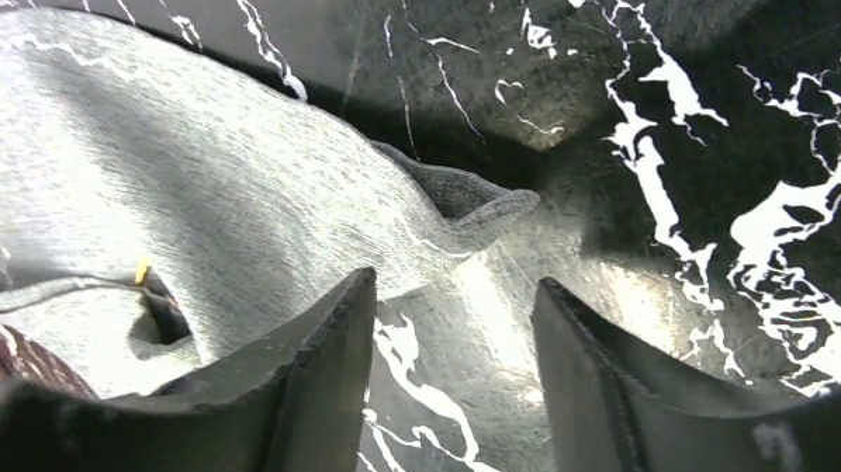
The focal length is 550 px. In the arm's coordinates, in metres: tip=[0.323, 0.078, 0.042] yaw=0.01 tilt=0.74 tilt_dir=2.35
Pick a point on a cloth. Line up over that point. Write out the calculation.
Cloth: at (145, 152)
Where the gripper would land: (504, 248)
Offset right in the image ≈ -0.164 m
Offset up in the image ≈ 0.015 m
Image right, in the arm's axes = (cos(yaw), sin(yaw)) = (cos(0.01), sin(0.01)) = (1.000, 0.010)
Image up, in the arm's axes = (-sin(yaw), cos(yaw)) = (-0.010, 1.000)
Move = offset right × image right + offset up × image up = -0.164 × (1.000, 0.010) + 0.015 × (-0.010, 1.000) = (-0.164, 0.013) m
Target = tip + move = (0.323, 0.078) + (-0.164, 0.013) = (0.159, 0.091) m
Distance to move = √((-0.164)² + 0.013²) = 0.165 m
Lined up to begin with (within 0.02 m)? 0.165 ≥ 0.02, so no
